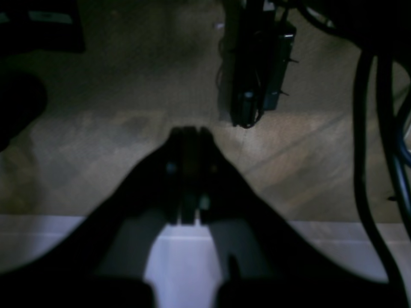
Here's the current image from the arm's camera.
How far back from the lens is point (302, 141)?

81.7 cm

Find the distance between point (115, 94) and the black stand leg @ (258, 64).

39.9 cm

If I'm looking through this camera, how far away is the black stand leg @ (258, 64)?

57.3 cm

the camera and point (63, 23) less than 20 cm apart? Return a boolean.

False

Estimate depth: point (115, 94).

66.0 cm

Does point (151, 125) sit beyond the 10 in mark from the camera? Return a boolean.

True

